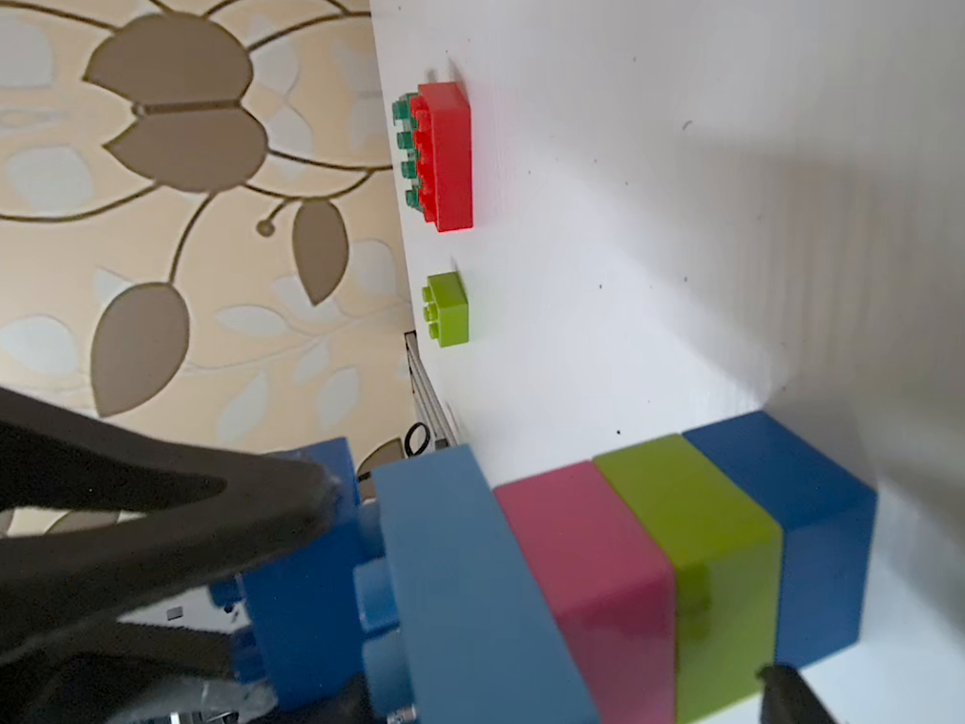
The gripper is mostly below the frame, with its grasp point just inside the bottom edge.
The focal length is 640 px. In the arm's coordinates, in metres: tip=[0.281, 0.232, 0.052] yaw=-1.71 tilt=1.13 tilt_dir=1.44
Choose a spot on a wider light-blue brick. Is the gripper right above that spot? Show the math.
Wider light-blue brick: pixel (487, 676)
Where the gripper would land: (829, 594)
Error right in the image ≈ 0.008 m, after correcting for the viewing angle (in raw pixels, the point is left of the landing spot)
Error up in the image ≈ 0.024 m, after correcting for the viewing angle (in raw pixels, the point is below the landing spot)
Image right, in the arm's axes = (cos(yaw), sin(yaw)) = (cos(-1.71), sin(-1.71)) = (-0.139, -0.990)
Image up, in the arm's axes = (-sin(yaw), cos(yaw)) = (0.990, -0.139)
Move = error right * image right + error up * image up = 0.008 * (-0.139, -0.990) + 0.024 * (0.990, -0.139) = (0.023, -0.011) m
New position = tip + move = (0.281, 0.232) + (0.023, -0.011) = (0.304, 0.221) m
Distance to move = sqrt(0.023^2 + (-0.011)^2) = 0.025 m
Lined up (within 0.02 m)? 0.025 >= 0.02, so no
